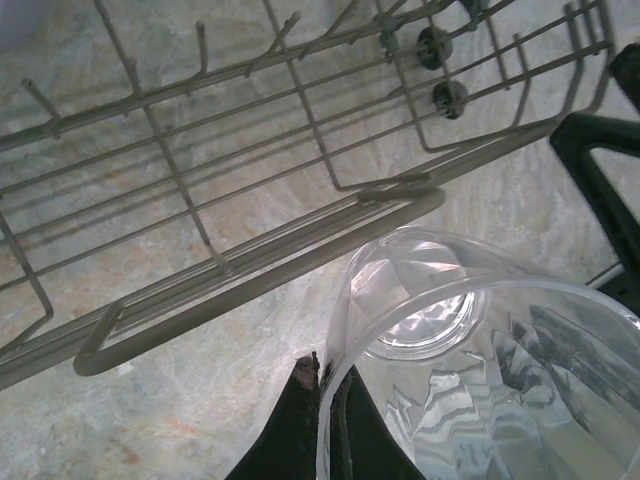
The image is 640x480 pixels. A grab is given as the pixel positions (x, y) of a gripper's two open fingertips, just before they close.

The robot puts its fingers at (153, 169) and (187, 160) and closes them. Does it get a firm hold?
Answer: Yes

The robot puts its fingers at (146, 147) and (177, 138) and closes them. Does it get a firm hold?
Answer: Yes

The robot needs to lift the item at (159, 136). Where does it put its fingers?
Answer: [[146, 160], [185, 150]]

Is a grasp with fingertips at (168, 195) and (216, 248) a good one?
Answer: Yes

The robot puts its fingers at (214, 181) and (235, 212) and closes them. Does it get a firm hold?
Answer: Yes

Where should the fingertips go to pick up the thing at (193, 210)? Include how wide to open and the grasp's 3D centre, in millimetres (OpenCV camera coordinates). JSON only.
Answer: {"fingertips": [[220, 178], [245, 209]], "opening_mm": 31, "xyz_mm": [-68, -38, 313]}

